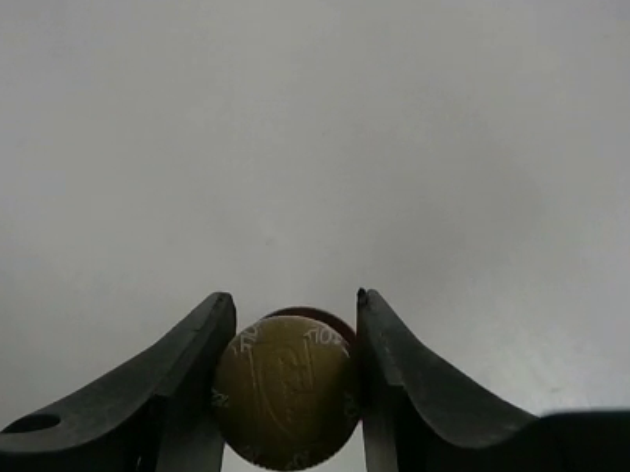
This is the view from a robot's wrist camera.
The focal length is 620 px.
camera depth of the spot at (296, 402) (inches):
4.3
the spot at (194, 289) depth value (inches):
13.2
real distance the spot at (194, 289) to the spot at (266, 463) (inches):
9.1
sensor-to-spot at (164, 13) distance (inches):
15.1
